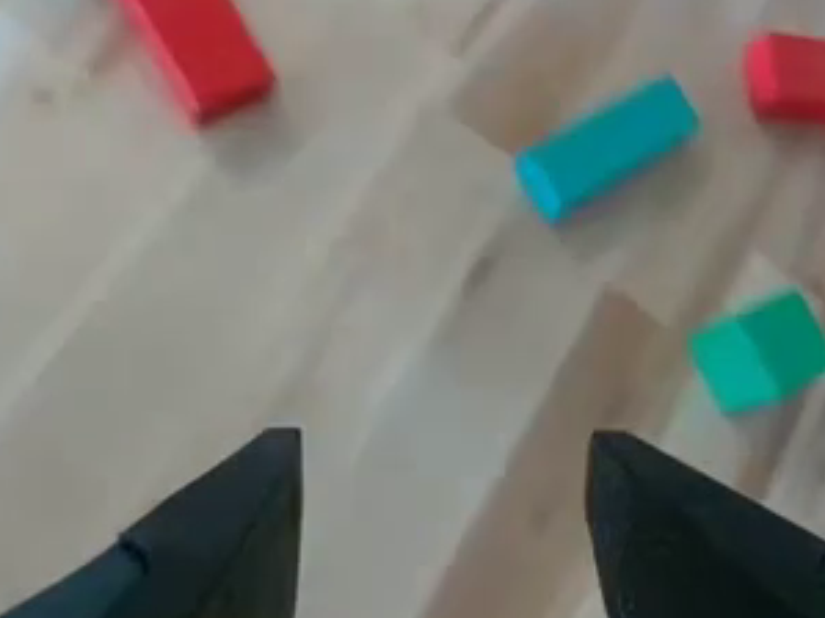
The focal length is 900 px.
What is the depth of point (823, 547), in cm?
7.6
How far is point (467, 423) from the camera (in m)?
0.295
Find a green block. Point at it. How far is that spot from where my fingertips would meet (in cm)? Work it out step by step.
Where the fingertips would meet: at (461, 477), depth ≈ 11.0 cm
Green block: at (762, 354), depth ≈ 29.5 cm
Forward = object depth - fingertip depth = 29.5 - 11.0 = 18.5 cm
Right of the fingertips ≈ 11.7 cm
Down from the fingertips ≈ -0.8 cm
Distance = √(forward² + right² + down²) = √(18.5² + 11.7² + (-0.8)²) = 21.9 cm
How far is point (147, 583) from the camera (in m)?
0.067
